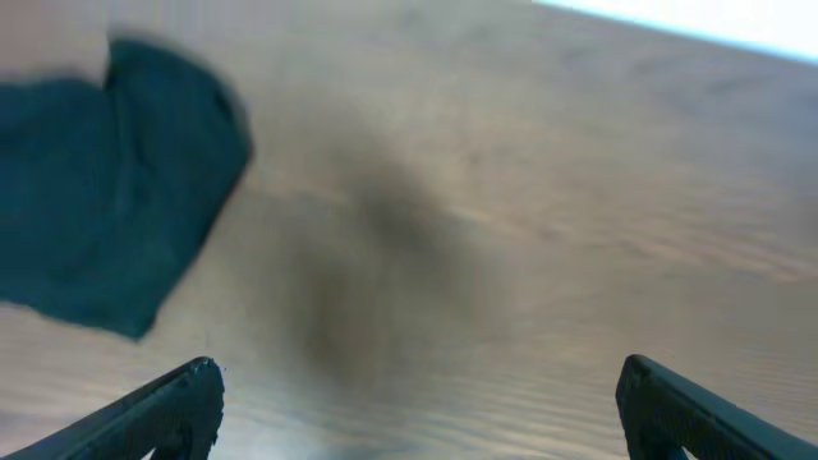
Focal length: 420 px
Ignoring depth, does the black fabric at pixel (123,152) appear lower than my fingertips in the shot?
no
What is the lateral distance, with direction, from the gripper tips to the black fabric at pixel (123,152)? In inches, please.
8.3 in to the left
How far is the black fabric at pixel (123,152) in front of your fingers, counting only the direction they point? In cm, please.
22.4 cm
